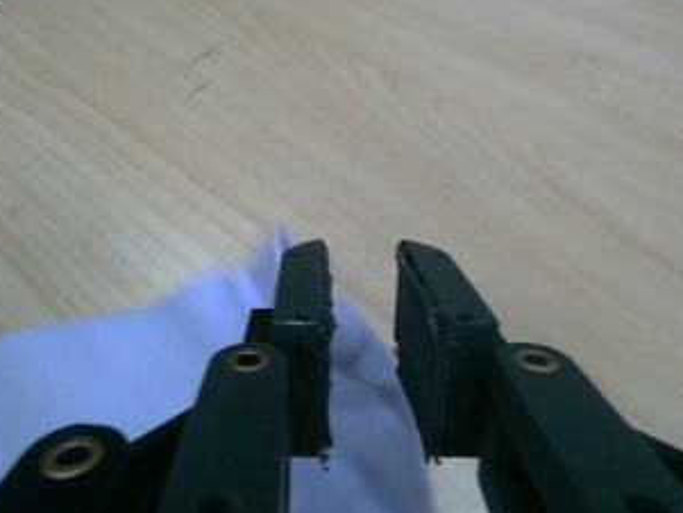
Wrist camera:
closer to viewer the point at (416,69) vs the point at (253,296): the point at (253,296)
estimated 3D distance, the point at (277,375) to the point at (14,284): 16 cm
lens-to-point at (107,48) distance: 25 cm
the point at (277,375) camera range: 7 cm
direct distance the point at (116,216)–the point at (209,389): 15 cm
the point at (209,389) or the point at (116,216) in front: the point at (209,389)
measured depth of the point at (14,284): 18 cm
